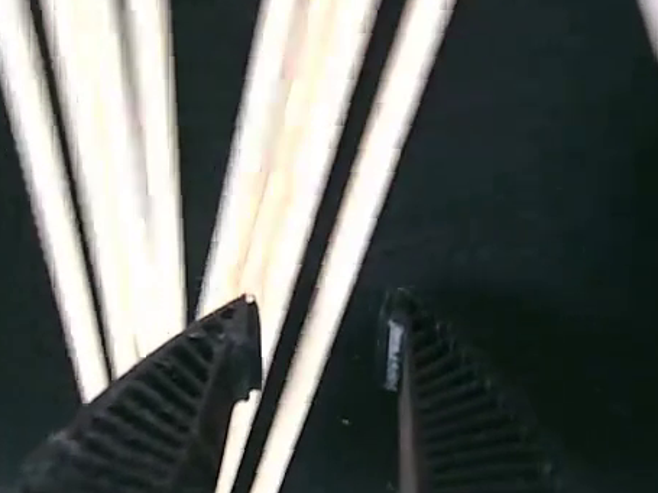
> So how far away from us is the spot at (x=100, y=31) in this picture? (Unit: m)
about 0.122m
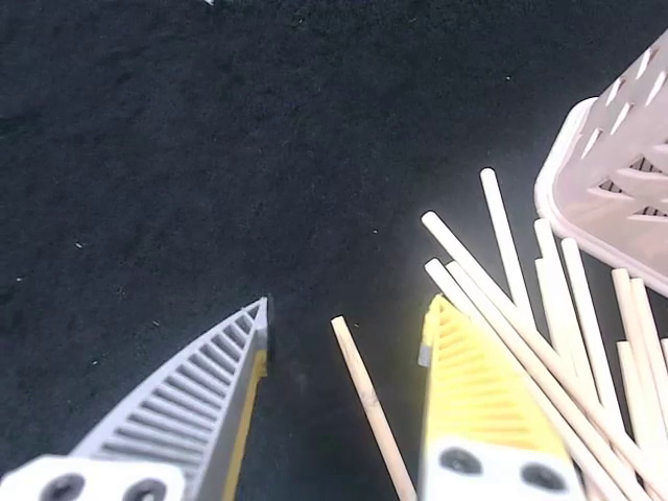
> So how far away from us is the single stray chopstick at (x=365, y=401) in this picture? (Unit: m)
about 0.168m
